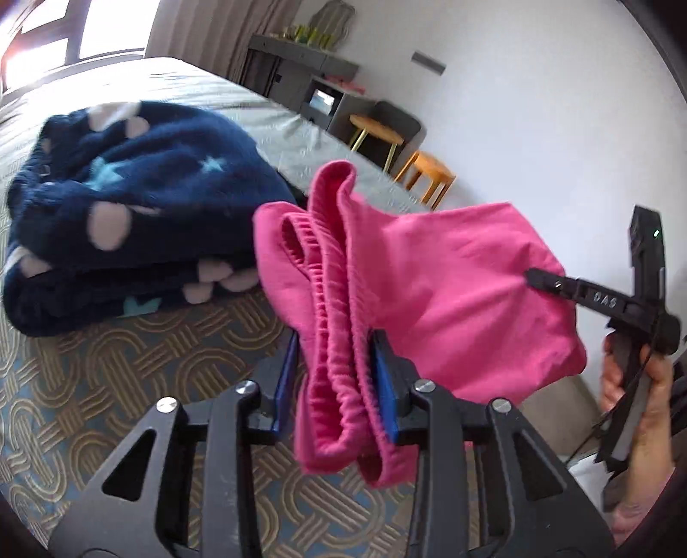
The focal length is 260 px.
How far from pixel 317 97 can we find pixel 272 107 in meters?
1.277

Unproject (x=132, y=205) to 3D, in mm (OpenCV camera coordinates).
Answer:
(-127, -42, 129)

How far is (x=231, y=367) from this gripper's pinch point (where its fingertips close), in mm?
113

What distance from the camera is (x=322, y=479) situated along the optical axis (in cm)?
16.1

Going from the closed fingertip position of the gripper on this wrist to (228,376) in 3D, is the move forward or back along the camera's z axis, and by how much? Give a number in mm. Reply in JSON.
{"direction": "forward", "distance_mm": 58}

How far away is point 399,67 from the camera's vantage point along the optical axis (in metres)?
1.477

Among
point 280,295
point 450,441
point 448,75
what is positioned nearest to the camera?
point 450,441

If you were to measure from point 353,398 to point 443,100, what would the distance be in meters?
1.975

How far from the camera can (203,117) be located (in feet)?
0.711

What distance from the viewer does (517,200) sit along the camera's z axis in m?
1.430

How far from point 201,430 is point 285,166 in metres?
0.427

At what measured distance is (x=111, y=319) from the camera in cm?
16.7

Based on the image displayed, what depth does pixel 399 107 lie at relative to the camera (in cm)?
160.6

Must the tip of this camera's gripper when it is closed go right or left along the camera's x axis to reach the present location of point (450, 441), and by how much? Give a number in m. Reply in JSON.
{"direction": "right", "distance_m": 0.030}

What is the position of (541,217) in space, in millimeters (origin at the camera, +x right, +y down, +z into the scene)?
(1429, -372, 1369)

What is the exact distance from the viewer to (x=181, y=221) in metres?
0.155

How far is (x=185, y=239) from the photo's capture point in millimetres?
163

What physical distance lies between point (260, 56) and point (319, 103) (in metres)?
0.968

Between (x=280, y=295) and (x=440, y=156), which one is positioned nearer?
(x=280, y=295)

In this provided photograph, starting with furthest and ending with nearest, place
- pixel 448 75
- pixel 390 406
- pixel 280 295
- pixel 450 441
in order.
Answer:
pixel 448 75 → pixel 280 295 → pixel 390 406 → pixel 450 441

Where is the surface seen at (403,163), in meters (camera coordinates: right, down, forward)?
(0.523, -0.794, 1.785)

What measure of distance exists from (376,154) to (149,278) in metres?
1.858

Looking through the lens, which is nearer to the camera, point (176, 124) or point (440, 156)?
point (176, 124)

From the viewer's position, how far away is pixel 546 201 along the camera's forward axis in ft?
4.287

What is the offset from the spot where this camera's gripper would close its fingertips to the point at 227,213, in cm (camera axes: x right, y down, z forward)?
(-7.7, -7.7, 5.0)

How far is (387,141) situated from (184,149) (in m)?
1.615

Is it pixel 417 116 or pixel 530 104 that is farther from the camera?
pixel 417 116
